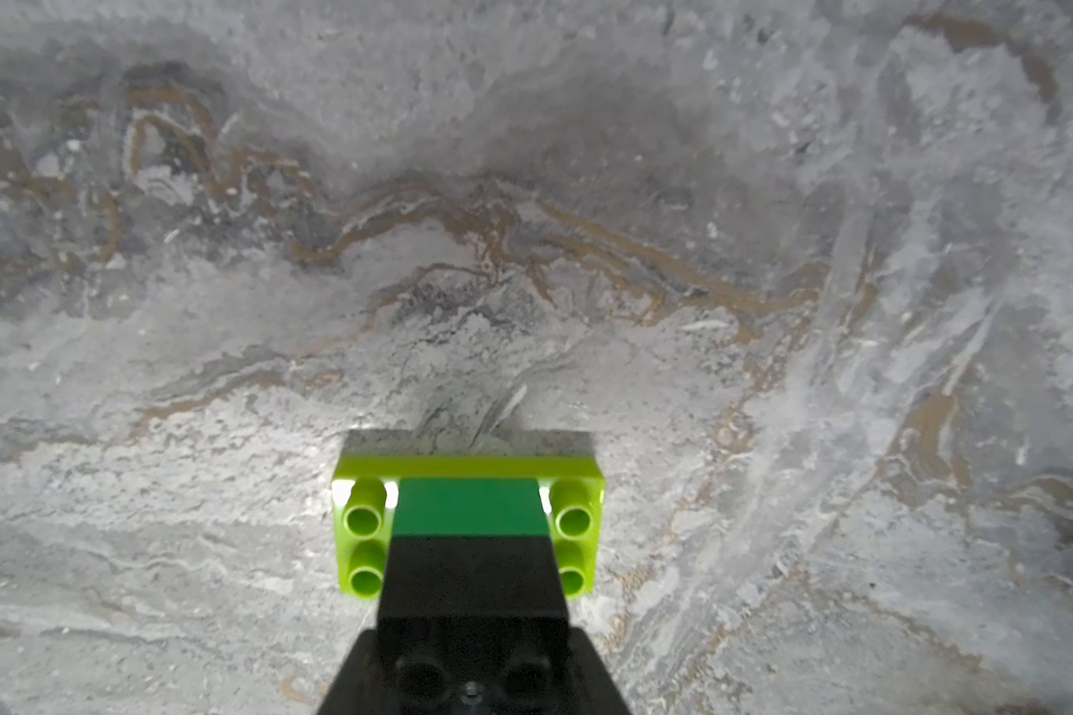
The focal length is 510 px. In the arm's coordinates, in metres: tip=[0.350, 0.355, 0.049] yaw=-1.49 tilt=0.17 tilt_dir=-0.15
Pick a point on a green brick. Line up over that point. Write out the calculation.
Green brick: pixel (469, 508)
Going straight down, the gripper lands at: (479, 660)
Offset right in the picture ≈ -0.002 m
Offset up in the picture ≈ 0.017 m
Picture right, in the arm's axes = (cos(yaw), sin(yaw)) = (cos(-1.49), sin(-1.49)) = (0.081, -0.997)
Picture up, in the arm's axes = (-sin(yaw), cos(yaw)) = (0.997, 0.081)
Move = offset right · picture right + offset up · picture up = -0.002 · (0.081, -0.997) + 0.017 · (0.997, 0.081) = (0.017, 0.003) m
Target = tip + move = (0.350, 0.355) + (0.017, 0.003) = (0.367, 0.358) m
Distance to move = √(0.017² + 0.003²) = 0.017 m
Lined up before the move (within 0.02 m)? 0.017 < 0.02, so yes
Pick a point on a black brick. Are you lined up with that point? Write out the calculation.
Black brick: pixel (473, 578)
Going straight down, the gripper lands at: (479, 660)
Offset right in the picture ≈ -0.002 m
Offset up in the picture ≈ 0.015 m
Picture right, in the arm's axes = (cos(yaw), sin(yaw)) = (cos(-1.49), sin(-1.49)) = (0.081, -0.997)
Picture up, in the arm's axes = (-sin(yaw), cos(yaw)) = (0.997, 0.081)
Move = offset right · picture right + offset up · picture up = -0.002 · (0.081, -0.997) + 0.015 · (0.997, 0.081) = (0.015, 0.003) m
Target = tip + move = (0.350, 0.355) + (0.015, 0.003) = (0.365, 0.358) m
Distance to move = √(0.015² + 0.003²) = 0.015 m
Lined up (within 0.02 m)? 0.015 < 0.02, so yes
